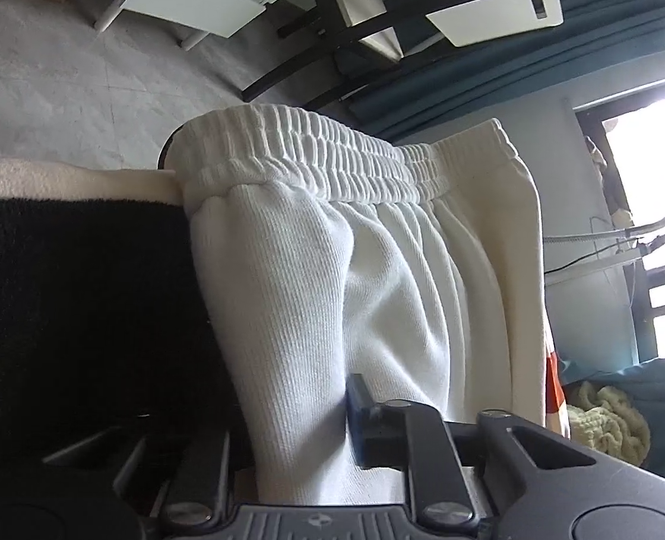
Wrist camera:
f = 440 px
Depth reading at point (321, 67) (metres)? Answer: 1.9 metres
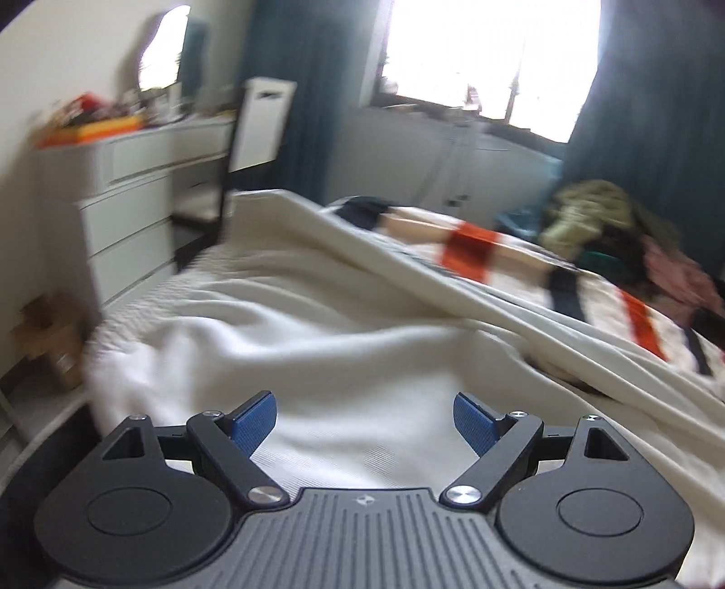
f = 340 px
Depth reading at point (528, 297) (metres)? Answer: 0.5 metres
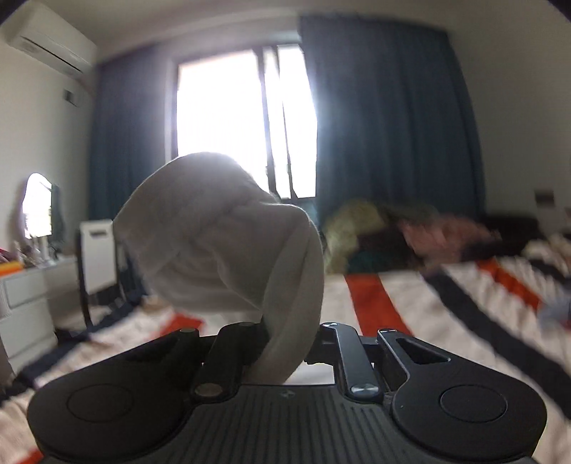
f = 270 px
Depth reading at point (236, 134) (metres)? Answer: 1.9 metres
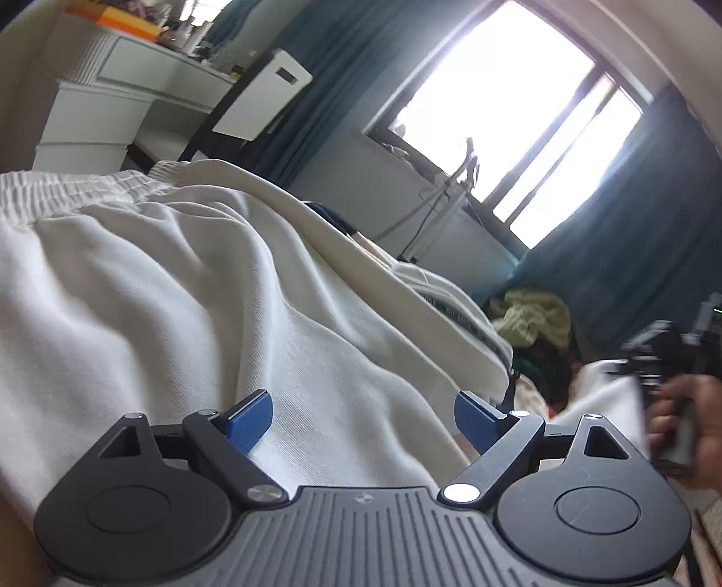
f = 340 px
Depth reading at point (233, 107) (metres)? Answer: 0.9 metres
